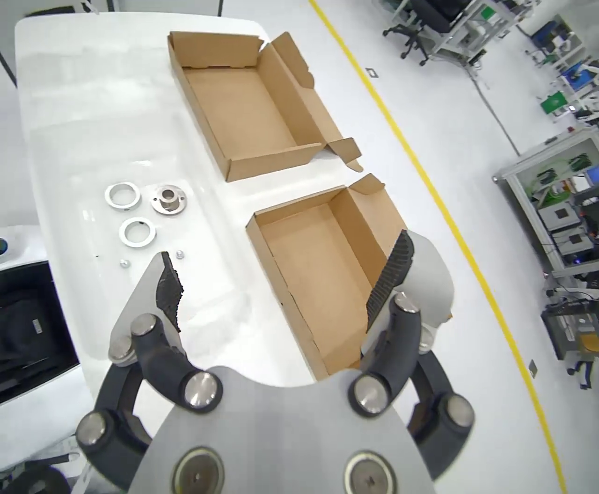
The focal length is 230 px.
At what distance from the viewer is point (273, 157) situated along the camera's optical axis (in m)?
0.434

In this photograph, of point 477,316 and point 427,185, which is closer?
point 477,316

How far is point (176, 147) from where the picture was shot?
1.382 feet

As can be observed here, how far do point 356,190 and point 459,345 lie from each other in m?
1.662

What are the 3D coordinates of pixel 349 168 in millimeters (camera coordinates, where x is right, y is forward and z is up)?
(157, 579, 186)

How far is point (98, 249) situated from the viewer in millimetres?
327

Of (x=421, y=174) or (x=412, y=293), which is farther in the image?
(x=421, y=174)

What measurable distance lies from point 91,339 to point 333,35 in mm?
2909

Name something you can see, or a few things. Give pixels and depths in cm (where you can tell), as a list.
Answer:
- rings (108, 196)
- hub (168, 200): 36.2 cm
- table (94, 93): 39.8 cm
- boxes (243, 108): 51.1 cm

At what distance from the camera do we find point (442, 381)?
73mm

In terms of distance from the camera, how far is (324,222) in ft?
1.605

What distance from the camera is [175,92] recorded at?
0.455 meters

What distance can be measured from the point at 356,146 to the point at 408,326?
0.551 m

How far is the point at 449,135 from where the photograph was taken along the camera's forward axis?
7.567ft

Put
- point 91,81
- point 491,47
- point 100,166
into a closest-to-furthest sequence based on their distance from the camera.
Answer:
point 100,166 → point 91,81 → point 491,47

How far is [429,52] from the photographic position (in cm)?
272.8

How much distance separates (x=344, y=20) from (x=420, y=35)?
1.196 m

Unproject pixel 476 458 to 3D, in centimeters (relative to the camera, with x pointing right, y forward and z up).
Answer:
(122.2, 126.6, -140.8)
